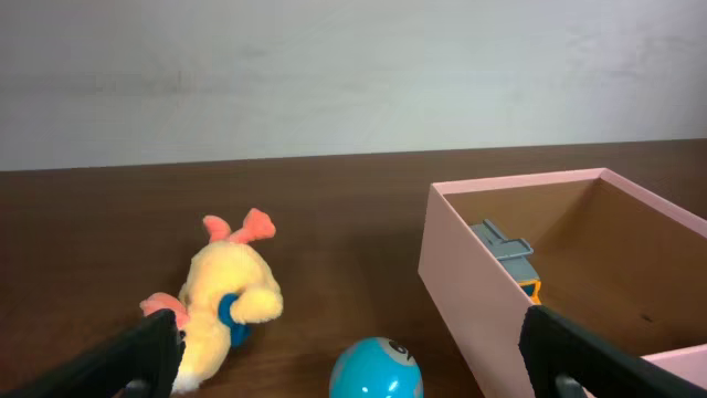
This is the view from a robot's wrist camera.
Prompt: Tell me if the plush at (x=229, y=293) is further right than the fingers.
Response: No.

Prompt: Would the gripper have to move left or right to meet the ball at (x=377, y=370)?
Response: right

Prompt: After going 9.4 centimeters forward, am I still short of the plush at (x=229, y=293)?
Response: Yes.

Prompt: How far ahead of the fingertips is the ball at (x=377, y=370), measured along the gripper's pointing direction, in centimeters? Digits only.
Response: 7.2

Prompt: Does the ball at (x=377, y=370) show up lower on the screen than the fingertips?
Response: Yes.

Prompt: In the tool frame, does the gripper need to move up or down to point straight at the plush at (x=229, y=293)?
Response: down

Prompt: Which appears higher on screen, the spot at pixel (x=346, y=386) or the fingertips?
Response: The fingertips.

